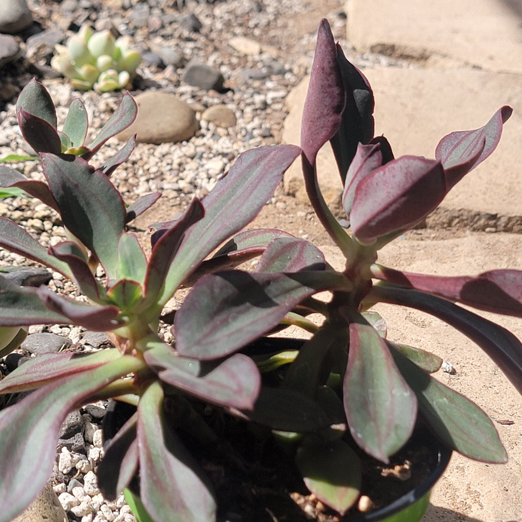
Input: I need the width of the flat rock @ (162, 119). Answer in mm. Use a full sentence.
Output: The real width of the flat rock @ (162, 119) is roughly 43 mm.
Input: Held next to each other, which is bigger, the gray pebble @ (45, 343) or the succulent plant @ (96, 60)? Use a full sentence.
Output: Of the gray pebble @ (45, 343) and the succulent plant @ (96, 60), the one you would call bigger is the succulent plant.
Input: what length is the flat rock @ (162, 119)
Answer in mm. Use a full sentence.
Output: Physically, the flat rock @ (162, 119) is about 68 mm in length.
Input: the gray pebble @ (45, 343) or the painted echeveria leaf @ (322, 96) nearer to camera
Use a full sentence.
Output: The gray pebble @ (45, 343) and the painted echeveria leaf @ (322, 96) differ in depth, and the closer of them is the painted echeveria leaf.
Input: Can you measure the gray pebble @ (45, 343) to the flat rock @ (162, 119) in mm? Use a full sentence.
Output: The gray pebble @ (45, 343) and the flat rock @ (162, 119) sit about 326 mm from each other.
Input: How far off is the purple-striped leaf @ (242, 308) from whoever took this picture in mm? Use a full sentence.
Output: The distance from the camera to the purple-striped leaf @ (242, 308) is 325 mm.
